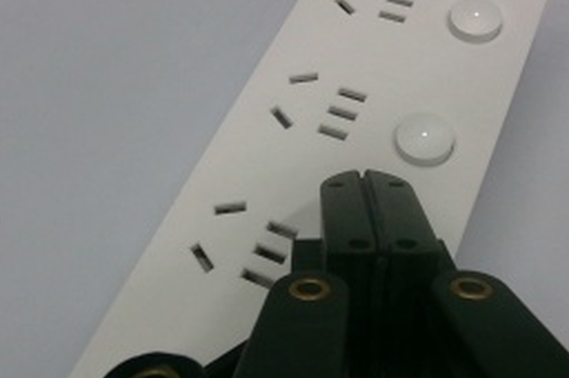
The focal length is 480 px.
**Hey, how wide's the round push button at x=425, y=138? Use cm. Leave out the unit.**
1.5

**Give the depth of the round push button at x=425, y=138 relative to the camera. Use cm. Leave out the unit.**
12.3

